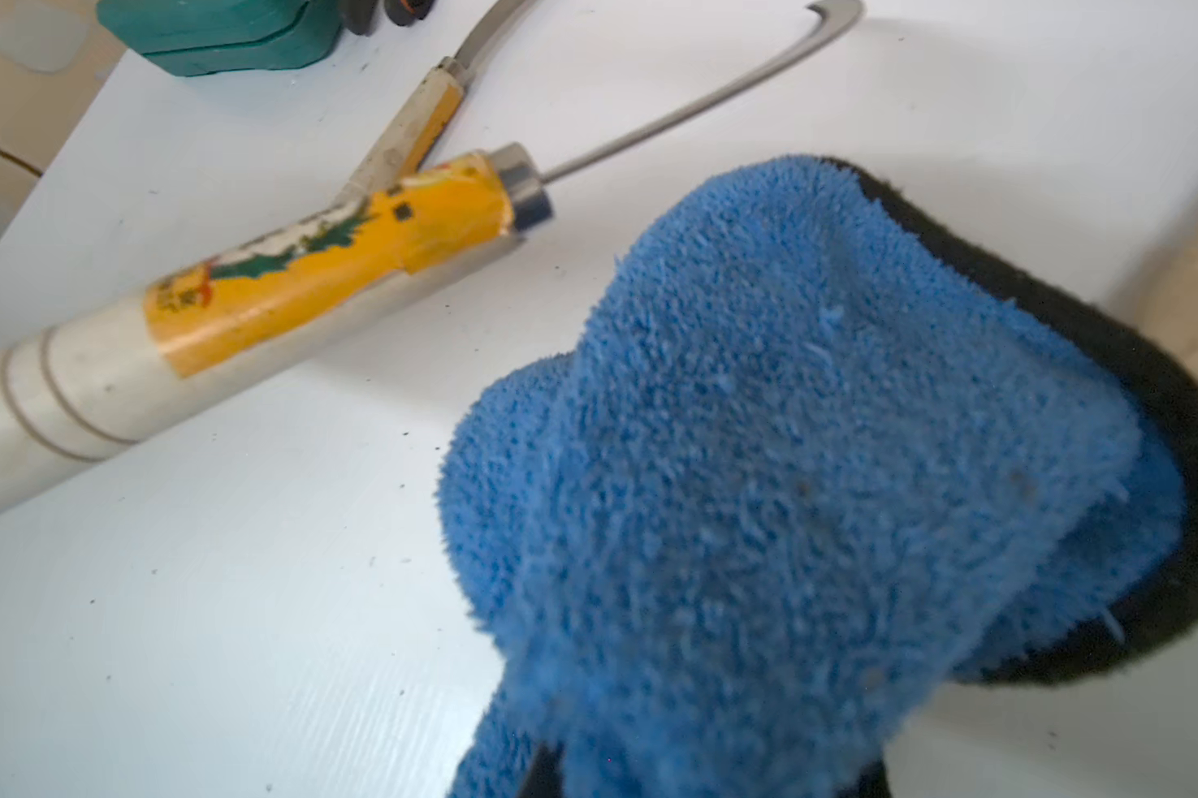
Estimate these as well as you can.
How wide does the worn yellow paper label at pixel (261, 289) measure? Use a full sentence.

Side to side, the width of the worn yellow paper label at pixel (261, 289) is about 2.0cm.

I'd like the distance from the camera to the worn yellow paper label at pixel (261, 289). Use a full sentence.

The camera sees the worn yellow paper label at pixel (261, 289) at a depth of 11.8cm.

